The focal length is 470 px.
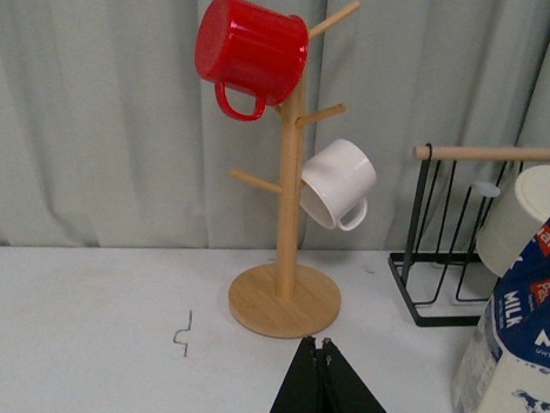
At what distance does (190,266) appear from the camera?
58.9 centimetres

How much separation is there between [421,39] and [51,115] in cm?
39.7

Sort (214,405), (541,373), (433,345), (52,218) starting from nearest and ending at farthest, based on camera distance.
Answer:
(541,373) < (214,405) < (433,345) < (52,218)

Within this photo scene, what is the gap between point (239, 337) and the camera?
18.76 inches

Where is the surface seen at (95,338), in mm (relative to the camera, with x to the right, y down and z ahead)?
(-184, 135, 468)

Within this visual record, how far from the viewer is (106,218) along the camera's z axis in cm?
58.5

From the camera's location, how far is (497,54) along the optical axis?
49.5 centimetres

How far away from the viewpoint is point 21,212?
0.575 metres

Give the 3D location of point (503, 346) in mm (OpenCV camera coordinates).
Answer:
(160, 98, 325)

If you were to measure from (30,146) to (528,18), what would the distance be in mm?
538

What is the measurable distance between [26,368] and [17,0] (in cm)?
35.2

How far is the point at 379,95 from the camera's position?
511 mm

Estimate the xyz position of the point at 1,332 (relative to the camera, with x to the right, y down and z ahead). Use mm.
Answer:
(-285, 131, 471)

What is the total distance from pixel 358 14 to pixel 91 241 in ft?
1.395

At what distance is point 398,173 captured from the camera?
0.565 meters

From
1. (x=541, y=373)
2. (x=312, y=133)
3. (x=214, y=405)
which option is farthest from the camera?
(x=312, y=133)

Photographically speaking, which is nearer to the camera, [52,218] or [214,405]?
[214,405]

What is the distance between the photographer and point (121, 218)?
58.7 centimetres

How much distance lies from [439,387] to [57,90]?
19.16 inches

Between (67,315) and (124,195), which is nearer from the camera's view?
(67,315)

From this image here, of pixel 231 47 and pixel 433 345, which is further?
pixel 433 345

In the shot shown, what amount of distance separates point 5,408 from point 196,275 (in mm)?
247

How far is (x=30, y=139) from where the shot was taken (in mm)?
520
